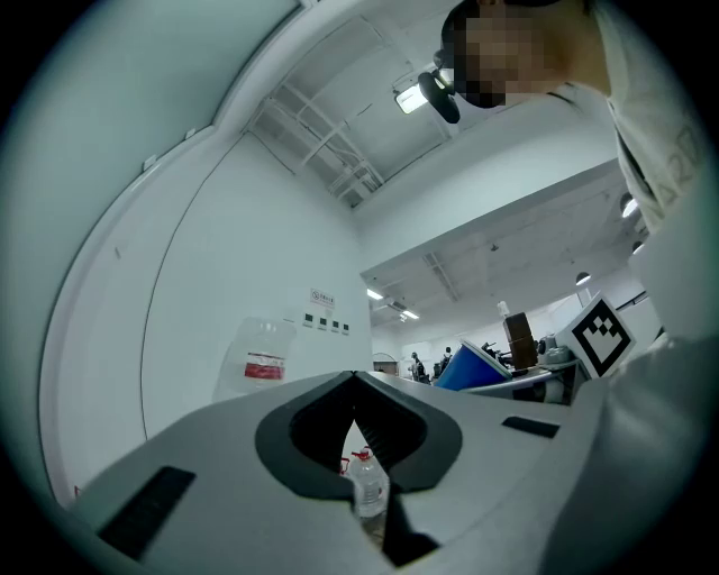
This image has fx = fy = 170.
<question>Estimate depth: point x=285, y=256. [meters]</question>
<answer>1.227 m.</answer>
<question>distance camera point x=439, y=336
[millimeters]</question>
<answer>5903 mm.</answer>
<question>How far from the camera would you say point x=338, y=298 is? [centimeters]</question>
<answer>157.2 cm.</answer>
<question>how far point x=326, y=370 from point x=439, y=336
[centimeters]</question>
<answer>591.4 cm.</answer>
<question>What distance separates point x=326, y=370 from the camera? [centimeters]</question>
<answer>117.3 cm.</answer>
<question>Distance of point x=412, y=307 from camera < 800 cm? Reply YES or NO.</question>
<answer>YES.</answer>
